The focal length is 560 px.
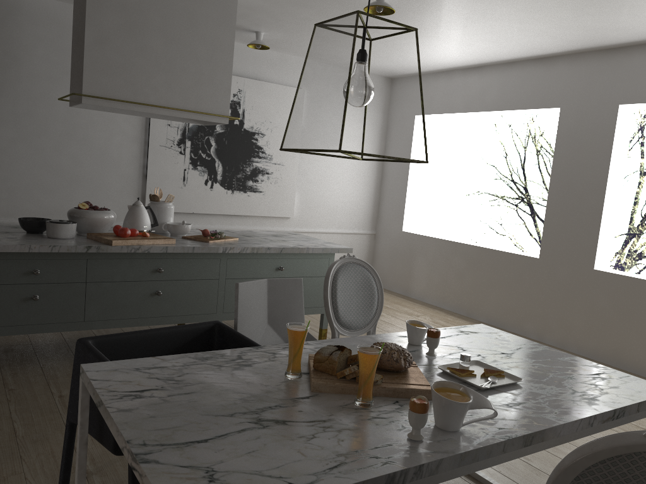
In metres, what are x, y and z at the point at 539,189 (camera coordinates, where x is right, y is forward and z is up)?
(2.02, 5.22, 0.49)

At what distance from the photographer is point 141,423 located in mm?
1330

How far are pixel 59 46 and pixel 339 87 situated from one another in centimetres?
389

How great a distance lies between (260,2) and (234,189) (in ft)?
6.43

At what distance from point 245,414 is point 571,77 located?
4.20 meters

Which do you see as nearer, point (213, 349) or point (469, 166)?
point (213, 349)

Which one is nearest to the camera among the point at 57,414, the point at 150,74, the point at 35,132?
the point at 57,414

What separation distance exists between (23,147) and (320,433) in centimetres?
407

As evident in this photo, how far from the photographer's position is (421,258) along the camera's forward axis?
592 cm

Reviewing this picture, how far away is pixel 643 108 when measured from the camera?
445 centimetres

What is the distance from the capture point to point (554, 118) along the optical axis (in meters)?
5.10

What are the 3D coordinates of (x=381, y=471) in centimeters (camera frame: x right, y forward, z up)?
(13, 121, -50)

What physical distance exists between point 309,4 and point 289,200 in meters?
2.29

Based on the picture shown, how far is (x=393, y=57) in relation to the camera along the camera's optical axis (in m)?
5.28

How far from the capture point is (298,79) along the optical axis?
569 cm

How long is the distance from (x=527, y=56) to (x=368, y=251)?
2.74 meters

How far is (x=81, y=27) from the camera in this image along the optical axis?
10.6 feet

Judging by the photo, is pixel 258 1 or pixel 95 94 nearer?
pixel 95 94

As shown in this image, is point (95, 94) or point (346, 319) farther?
point (95, 94)

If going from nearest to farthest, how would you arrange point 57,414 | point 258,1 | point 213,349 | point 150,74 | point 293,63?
1. point 213,349
2. point 57,414
3. point 150,74
4. point 258,1
5. point 293,63

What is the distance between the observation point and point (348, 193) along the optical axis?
6.26 m

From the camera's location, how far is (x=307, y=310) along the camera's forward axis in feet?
12.8

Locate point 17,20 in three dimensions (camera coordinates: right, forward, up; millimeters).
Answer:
(-2342, 4287, 1699)
